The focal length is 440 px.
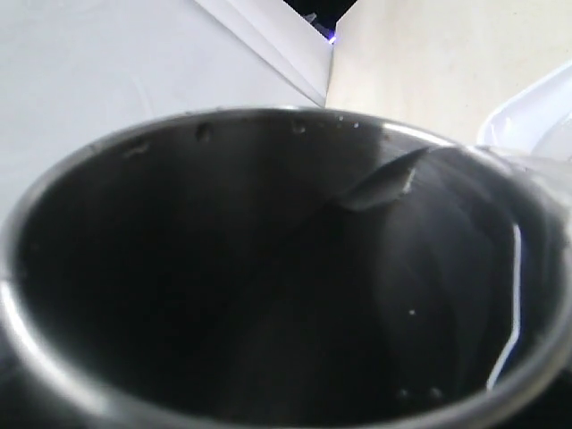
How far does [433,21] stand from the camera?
0.579 m

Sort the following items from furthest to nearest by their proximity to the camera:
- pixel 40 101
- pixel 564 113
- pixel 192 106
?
1. pixel 192 106
2. pixel 40 101
3. pixel 564 113

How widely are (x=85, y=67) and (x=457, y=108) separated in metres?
0.415

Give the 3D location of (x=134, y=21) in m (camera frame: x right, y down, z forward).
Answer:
(-0.198, -0.228, 0.587)

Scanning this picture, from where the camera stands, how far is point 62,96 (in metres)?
0.482

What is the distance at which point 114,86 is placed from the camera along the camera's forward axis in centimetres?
52.8

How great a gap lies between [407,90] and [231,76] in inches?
10.30

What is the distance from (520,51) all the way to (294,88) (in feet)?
1.275

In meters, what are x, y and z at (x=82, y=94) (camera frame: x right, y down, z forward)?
(-0.226, -0.112, 0.498)

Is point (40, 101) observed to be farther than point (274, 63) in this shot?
No

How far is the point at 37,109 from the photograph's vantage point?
1.507 feet

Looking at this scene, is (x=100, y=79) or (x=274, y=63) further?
(x=274, y=63)

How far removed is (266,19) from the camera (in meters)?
0.730

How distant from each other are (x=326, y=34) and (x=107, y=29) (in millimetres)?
454

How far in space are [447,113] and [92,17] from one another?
0.437 metres

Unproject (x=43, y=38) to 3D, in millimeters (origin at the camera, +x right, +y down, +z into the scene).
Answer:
(-268, -173, 495)

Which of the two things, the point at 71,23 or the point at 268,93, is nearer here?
the point at 71,23

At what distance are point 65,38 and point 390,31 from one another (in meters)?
0.451

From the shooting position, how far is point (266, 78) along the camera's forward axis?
0.710m

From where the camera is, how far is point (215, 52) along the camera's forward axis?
662mm

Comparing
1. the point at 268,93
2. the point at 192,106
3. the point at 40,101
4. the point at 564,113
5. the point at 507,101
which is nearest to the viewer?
the point at 564,113

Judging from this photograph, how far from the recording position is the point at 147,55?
0.578 m

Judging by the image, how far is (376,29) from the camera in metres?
0.724
